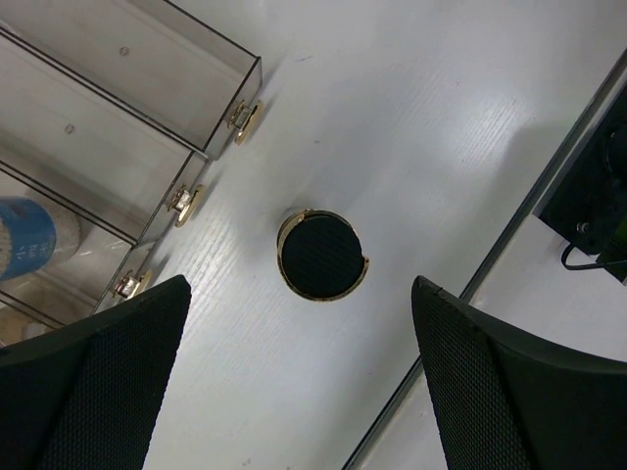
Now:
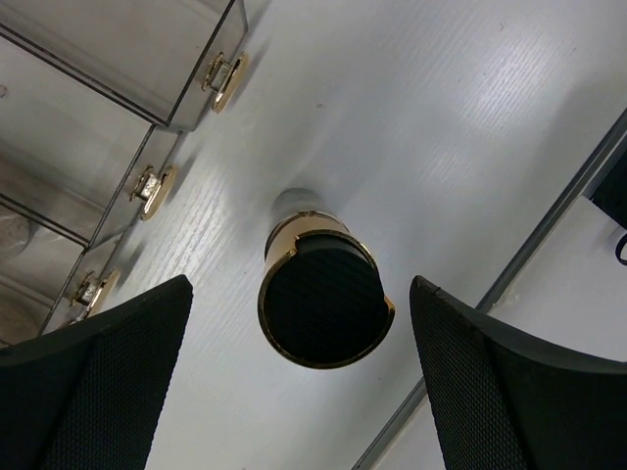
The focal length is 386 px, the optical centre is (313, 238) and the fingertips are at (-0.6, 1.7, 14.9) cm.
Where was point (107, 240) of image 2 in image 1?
[145, 244]
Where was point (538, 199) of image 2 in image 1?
[496, 217]
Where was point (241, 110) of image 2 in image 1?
[256, 143]
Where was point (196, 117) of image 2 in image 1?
[220, 149]
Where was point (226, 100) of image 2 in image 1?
[245, 135]
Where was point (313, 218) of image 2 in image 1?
[312, 210]
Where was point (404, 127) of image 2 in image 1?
[384, 159]
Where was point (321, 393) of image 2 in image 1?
[318, 387]
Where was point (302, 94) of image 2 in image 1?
[303, 132]
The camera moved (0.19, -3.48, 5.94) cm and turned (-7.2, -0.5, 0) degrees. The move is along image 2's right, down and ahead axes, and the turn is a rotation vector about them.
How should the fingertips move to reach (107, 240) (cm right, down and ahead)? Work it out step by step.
Match in image 1: (145, 244)
Lens distortion: small
Without the rotation = (145, 244) rotated by (7.2, 0.5, 0) degrees = (148, 195)
Shift in y = 195 - 240 = -45 px
Pixels from centre = 195 - 238 = -43 px
Depth = (focal length × move down - pixels from centre × move ahead) / shift = (386 × (-3.48) - (-43) × 5.94) / (-45) = (-1343.28 - (-255.42)) / (-45) = -1087.86 / (-45) = 24.2 cm
Right of the camera = (x - centre x) × depth / focal length = (107 - 313) × 24.2 / 386 = -12.9 cm
Down from the camera = (y - centre y) × depth / focal length = (240 - 238) × 24.2 / 386 = 0.1 cm
Offset = (right, down, depth) - fingertips = (-12.9, 0.1, 24.2) - (-0.6, 1.7, 14.9) = (-12.3, -1.6, 9.3) cm
If I closed now, would that point be between the fingertips? no
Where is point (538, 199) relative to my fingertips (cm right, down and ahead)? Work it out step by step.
Match in image 1: (496, 217)
Lens distortion: small
Without the rotation = (496, 217) rotated by (7.2, 0.5, 0) degrees = (503, 168)
Shift in x = 503 - 538 = -35 px
Pixels from centre = 503 - 313 = 190 px
Depth = (focal length × move right - pixels from centre × move ahead) / shift = (386 × 0.19 - 190 × 5.94) / (-35) = (73.34 - 1128.6) / (-35) = -1055.26 / (-35) = 30.2 cm
Right of the camera = (x - centre x) × depth / focal length = (538 - 313) × 30.2 / 386 = 17.6 cm
Down from the camera = (y - centre y) × depth / focal length = (199 - 238) × 30.2 / 386 = -3.1 cm
Offset = (right, down, depth) - fingertips = (17.6, -3.1, 30.2) - (-0.6, 1.7, 14.9) = (18.2, -4.8, 15.3) cm
If I closed now, would that point be between the fingertips? no
